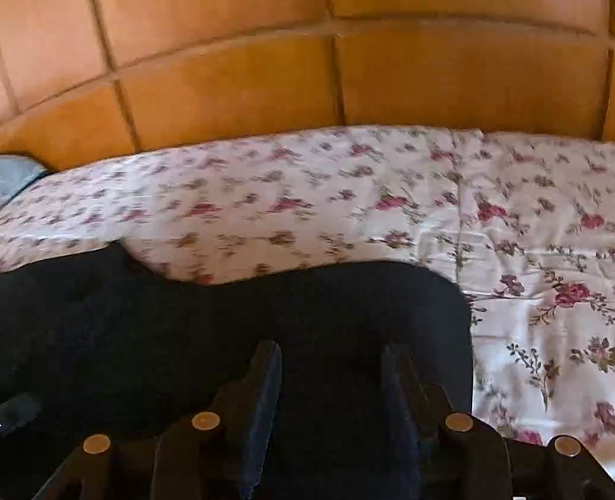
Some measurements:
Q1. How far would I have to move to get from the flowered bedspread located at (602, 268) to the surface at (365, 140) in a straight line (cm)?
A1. 31.4 centimetres

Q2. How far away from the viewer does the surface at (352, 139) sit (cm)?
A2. 44.9 centimetres

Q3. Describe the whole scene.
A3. A dark piece of fabric, possibly a garment, lies spread out on a white sheet patterned with pink flowers and leafy stems. Behind the sheet is an orange-brown panelled surface with darker lines between the panels, and a bit of something greyish-blue shows at the left edge. The black fingers of a gripper reach in from the bottom of the picture.

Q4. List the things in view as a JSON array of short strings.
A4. ["floral sheet", "dark fabric", "panelled surface", "greyish-blue item at the left edge", "black gripper fingers"]

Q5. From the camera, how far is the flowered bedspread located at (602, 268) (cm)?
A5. 21.7 centimetres

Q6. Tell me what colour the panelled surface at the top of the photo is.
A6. It is orange-brown.

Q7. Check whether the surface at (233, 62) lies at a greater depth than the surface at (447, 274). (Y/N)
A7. Y

